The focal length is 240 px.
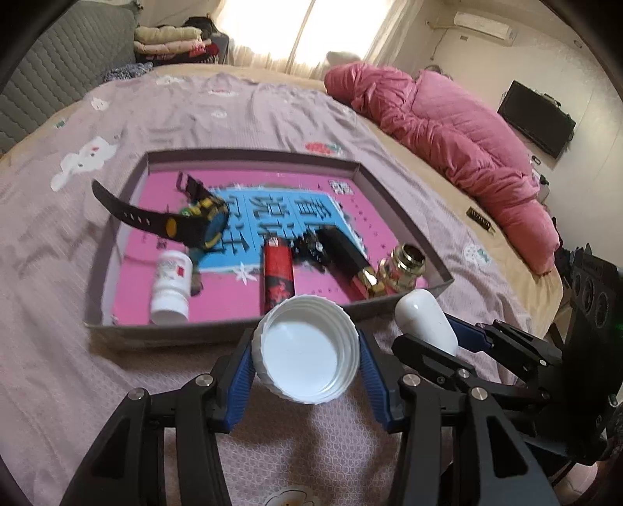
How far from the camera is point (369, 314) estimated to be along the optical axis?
0.609ft

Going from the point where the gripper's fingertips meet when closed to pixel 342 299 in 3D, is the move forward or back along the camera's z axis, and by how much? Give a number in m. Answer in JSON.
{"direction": "forward", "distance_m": 0.065}

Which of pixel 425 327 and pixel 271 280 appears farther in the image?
pixel 271 280

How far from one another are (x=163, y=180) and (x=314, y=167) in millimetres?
202

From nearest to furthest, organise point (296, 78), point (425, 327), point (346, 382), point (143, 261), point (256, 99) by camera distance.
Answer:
point (346, 382) < point (425, 327) < point (143, 261) < point (256, 99) < point (296, 78)

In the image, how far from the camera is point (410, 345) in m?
0.129

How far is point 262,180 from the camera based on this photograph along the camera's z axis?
0.907 feet

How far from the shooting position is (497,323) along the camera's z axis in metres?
0.151

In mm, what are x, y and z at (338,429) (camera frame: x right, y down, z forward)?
(20, 105, 135)

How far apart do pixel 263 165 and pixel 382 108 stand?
0.728 metres

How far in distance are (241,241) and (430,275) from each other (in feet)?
0.642

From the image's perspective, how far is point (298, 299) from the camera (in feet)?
0.359

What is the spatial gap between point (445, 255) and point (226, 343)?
310 millimetres

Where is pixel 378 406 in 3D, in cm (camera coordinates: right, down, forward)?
(2.6, 5.0, 7.6)

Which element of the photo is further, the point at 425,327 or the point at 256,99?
the point at 256,99

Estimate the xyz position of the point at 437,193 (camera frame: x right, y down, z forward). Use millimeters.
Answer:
(315, -194, 502)

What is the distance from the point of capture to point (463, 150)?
0.576 m

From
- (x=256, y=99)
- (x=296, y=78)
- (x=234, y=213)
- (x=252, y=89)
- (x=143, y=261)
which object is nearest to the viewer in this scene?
(x=143, y=261)

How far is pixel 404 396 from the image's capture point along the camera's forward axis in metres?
0.073

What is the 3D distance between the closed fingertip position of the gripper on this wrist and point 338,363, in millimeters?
27

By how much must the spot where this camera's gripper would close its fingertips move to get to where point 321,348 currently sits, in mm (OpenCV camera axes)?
(6, 2, -17)

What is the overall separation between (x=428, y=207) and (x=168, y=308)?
41.5 centimetres

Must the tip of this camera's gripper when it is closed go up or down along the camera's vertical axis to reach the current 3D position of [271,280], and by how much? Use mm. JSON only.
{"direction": "up", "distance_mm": 29}

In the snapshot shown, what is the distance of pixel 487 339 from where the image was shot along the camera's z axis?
0.135 meters

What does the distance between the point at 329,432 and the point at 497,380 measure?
22.9cm

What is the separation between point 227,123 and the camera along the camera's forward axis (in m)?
0.375

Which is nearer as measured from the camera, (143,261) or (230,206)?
(143,261)
